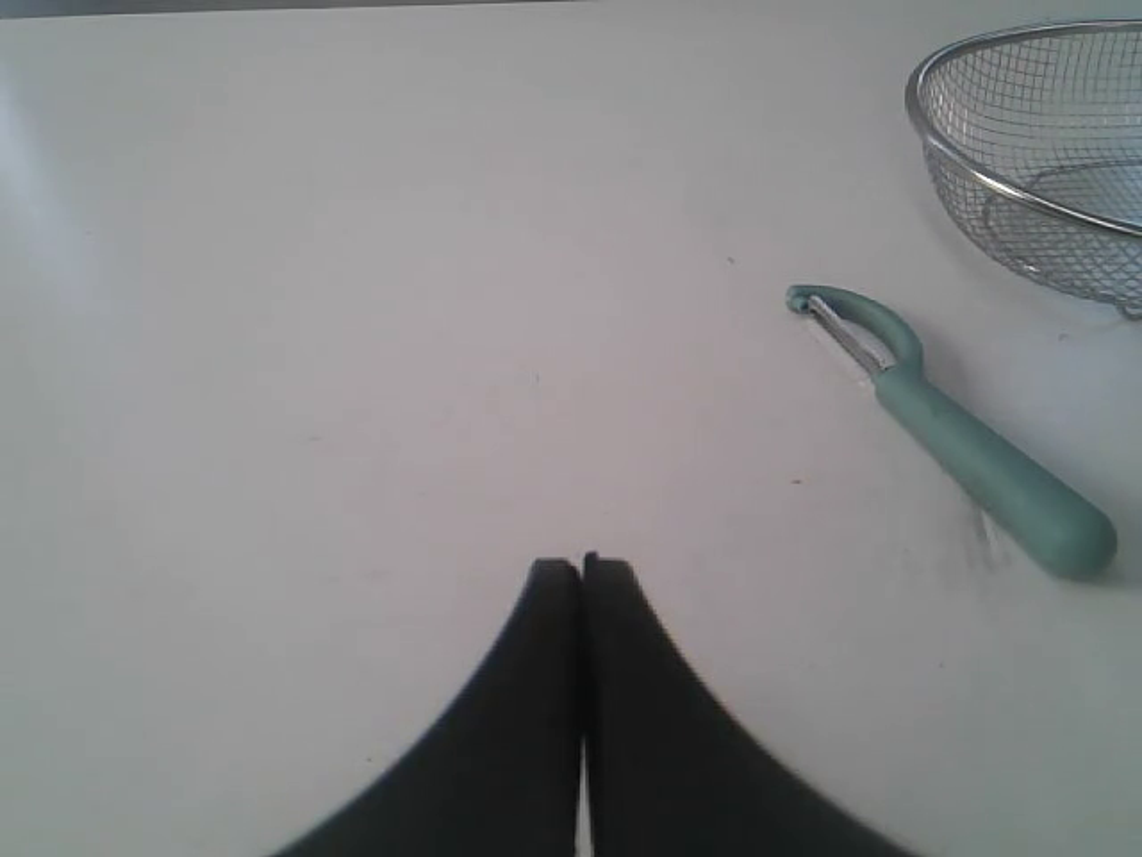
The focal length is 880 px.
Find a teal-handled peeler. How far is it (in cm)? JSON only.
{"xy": [962, 443], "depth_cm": 29.3}
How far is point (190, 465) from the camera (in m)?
0.303
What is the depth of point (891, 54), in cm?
57.2
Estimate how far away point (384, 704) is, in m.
0.238
